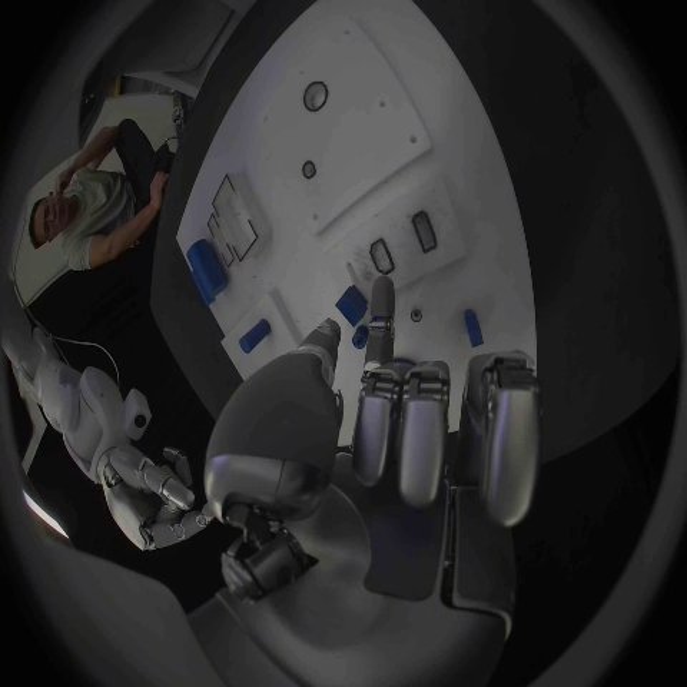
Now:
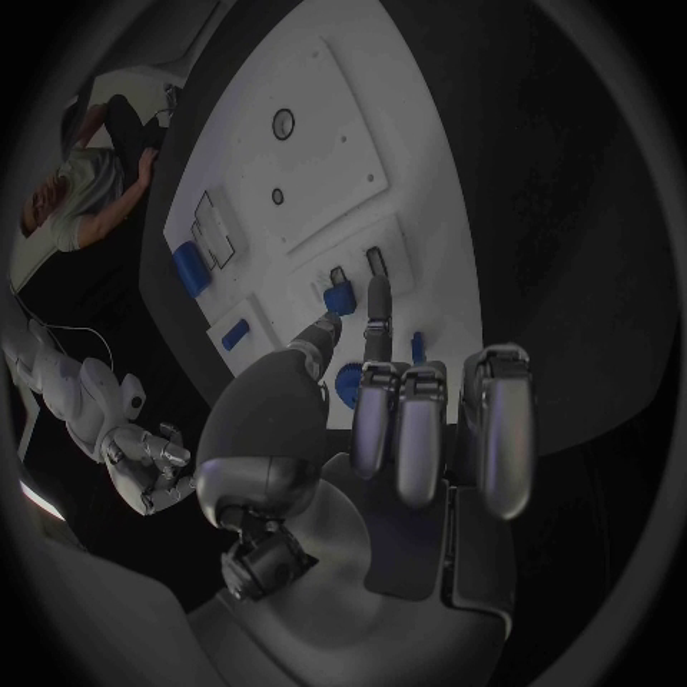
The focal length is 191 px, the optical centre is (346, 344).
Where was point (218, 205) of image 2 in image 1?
[239, 189]
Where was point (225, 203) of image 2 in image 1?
[247, 188]
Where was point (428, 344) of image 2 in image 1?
[482, 320]
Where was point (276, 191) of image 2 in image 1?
[308, 163]
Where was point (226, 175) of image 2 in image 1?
[249, 159]
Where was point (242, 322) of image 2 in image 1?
[262, 322]
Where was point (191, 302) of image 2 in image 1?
[204, 312]
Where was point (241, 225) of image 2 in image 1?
[264, 210]
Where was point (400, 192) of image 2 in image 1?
[442, 155]
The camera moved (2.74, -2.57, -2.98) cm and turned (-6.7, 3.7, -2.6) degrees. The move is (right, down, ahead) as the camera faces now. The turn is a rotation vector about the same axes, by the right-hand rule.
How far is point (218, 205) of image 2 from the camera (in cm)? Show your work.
Same point in image 1: (239, 189)
Lens distortion: too large to triangulate
Depth by eye ≈ 15.6 cm
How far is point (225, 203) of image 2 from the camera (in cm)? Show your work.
Same point in image 1: (247, 188)
Lens distortion: too large to triangulate
Depth by eye ≈ 16.1 cm
